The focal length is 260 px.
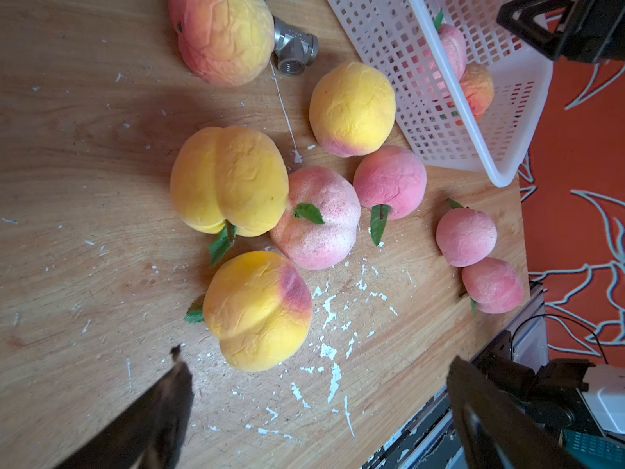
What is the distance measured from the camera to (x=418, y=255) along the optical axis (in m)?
0.374

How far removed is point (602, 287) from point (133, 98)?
2.819 feet

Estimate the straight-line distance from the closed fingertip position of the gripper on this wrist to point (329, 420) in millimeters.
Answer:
240

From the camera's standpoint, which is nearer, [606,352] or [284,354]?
[284,354]

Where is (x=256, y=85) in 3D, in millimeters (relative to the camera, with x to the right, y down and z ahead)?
(-52, -130, 240)

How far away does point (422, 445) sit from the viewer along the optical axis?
0.387 metres

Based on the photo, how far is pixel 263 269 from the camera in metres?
0.182

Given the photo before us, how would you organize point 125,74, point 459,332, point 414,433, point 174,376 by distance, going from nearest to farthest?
1. point 174,376
2. point 125,74
3. point 414,433
4. point 459,332

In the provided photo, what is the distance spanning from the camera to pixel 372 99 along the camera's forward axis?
21.7 cm

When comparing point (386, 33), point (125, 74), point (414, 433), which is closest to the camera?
point (125, 74)

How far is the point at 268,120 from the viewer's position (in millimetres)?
248

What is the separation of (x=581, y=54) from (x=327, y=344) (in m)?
0.368

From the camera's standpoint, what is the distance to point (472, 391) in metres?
0.080

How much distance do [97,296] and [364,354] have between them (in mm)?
268

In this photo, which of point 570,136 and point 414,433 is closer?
point 414,433

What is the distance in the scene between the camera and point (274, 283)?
0.590 feet

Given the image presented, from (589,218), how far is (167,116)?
2.575 ft

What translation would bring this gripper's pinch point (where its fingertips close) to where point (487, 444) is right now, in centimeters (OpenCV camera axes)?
(5.2, 1.0, -1.7)

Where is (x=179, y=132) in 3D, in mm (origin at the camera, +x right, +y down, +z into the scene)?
(-106, -76, 206)

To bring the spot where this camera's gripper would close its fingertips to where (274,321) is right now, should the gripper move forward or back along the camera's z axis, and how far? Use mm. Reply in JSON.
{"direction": "forward", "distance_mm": 77}

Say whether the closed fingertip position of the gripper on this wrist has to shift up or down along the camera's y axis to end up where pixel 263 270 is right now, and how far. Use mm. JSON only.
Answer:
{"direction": "up", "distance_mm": 25}

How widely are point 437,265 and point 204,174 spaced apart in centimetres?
35.9

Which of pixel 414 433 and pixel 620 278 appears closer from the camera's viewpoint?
pixel 414 433

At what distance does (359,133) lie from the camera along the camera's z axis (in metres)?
0.225

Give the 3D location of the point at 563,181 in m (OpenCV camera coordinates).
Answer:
(0.553, -0.108, 0.575)

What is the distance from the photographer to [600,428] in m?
0.352

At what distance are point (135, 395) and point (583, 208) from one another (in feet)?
2.668
